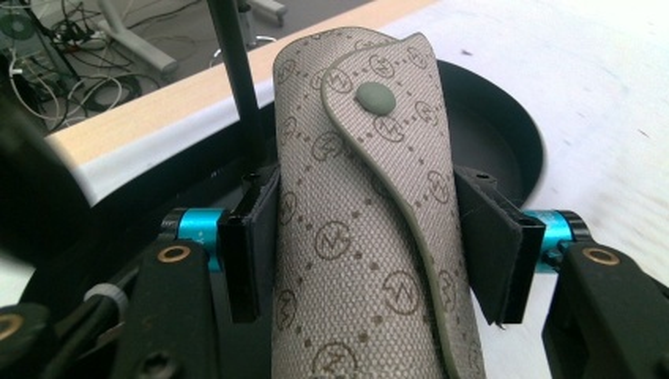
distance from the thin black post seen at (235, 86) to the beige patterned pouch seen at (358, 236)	12.9 cm.
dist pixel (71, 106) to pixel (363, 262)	150.0 cm.
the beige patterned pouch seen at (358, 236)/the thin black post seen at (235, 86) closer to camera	The beige patterned pouch.
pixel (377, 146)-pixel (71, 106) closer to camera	Pixel (377, 146).
